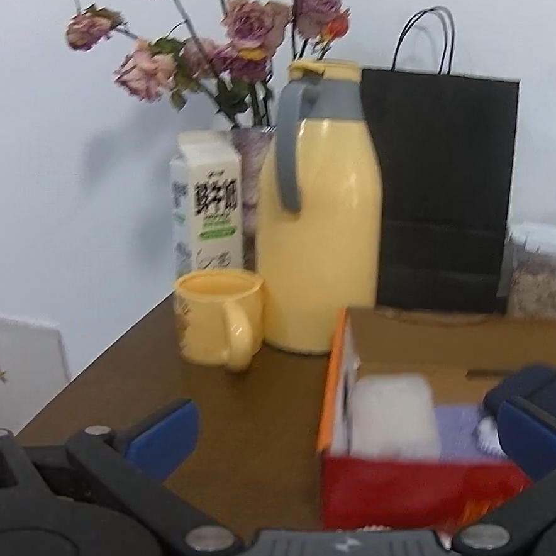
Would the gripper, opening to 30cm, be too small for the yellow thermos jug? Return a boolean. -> false
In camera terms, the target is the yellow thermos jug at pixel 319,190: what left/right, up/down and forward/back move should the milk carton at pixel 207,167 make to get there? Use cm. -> 14.2 to the right, 4.9 down, 8.1 back
